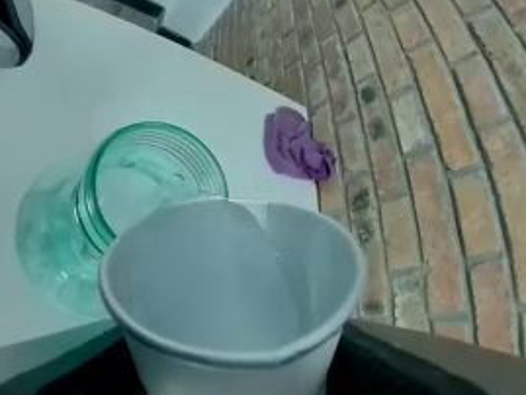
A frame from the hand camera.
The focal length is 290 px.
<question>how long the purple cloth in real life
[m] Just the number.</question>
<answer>0.156</answer>
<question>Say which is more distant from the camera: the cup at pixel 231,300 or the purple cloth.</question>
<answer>purple cloth</answer>
